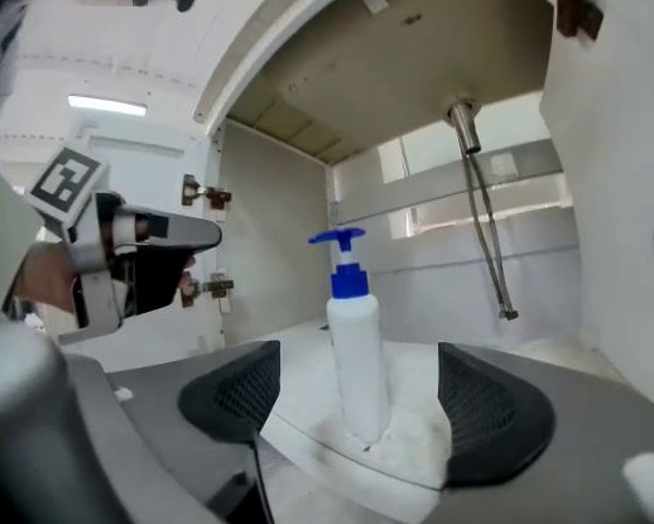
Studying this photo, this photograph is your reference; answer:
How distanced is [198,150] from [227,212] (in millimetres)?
142

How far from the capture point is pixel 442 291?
1.467ft

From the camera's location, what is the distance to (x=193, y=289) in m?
0.319

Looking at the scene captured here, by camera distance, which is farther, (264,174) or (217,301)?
(264,174)

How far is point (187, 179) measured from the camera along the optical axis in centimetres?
30.9

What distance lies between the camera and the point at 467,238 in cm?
38.5

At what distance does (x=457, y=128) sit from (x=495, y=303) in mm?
409

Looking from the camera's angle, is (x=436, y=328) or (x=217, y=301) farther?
(x=436, y=328)

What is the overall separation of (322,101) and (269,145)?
0.835 ft

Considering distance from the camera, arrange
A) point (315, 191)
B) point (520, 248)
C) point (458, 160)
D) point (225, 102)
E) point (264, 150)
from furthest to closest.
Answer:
1. point (315, 191)
2. point (264, 150)
3. point (458, 160)
4. point (520, 248)
5. point (225, 102)

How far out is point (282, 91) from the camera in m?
0.256

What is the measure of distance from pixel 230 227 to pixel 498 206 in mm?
604

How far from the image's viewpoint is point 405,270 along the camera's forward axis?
1.685 feet

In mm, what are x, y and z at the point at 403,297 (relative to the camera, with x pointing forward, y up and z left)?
(526, -107, -221)

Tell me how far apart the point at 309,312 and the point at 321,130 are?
0.520 m

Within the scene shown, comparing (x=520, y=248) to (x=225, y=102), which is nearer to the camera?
(x=225, y=102)

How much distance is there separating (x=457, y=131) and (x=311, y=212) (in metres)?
0.444

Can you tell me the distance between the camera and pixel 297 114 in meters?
0.402

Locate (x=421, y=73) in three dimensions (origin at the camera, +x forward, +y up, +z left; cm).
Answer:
(18.9, 28.8, -13.3)

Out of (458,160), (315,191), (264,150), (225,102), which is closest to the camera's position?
(225,102)

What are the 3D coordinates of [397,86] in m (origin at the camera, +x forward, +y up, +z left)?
(0.223, 0.286, -0.104)

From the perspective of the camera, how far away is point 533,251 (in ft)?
0.918

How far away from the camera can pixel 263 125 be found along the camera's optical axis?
0.432 metres
